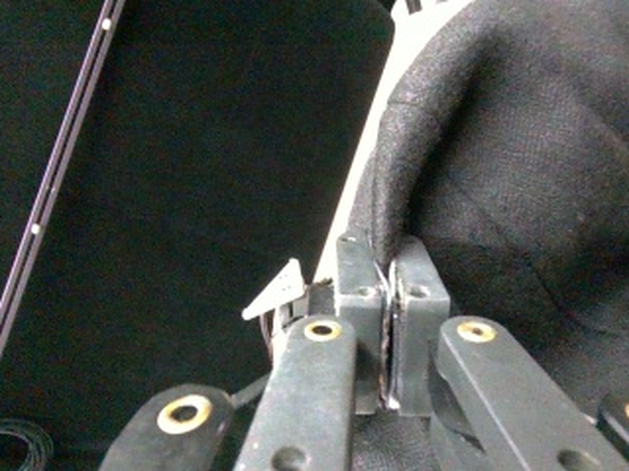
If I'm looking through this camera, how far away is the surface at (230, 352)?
1.45 m.
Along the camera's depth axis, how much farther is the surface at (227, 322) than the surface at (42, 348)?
The gap is 0.22 m.
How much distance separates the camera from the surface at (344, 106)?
Estimated at 1.44 m.
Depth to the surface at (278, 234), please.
Around 1.43 m.
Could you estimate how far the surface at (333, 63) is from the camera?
1.38 m.
